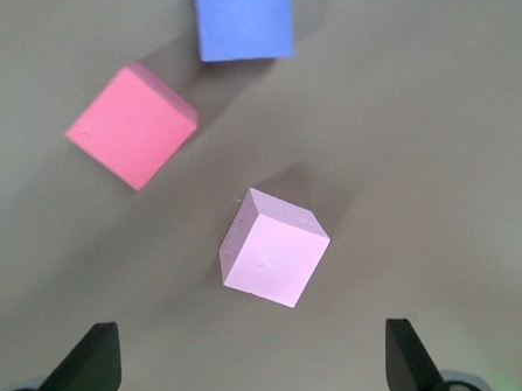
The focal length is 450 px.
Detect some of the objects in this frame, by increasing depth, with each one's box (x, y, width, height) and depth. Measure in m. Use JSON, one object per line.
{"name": "pink cube", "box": [65, 63, 132, 127], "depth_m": 0.293}
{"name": "pink cube", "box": [220, 189, 110, 118], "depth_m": 0.333}

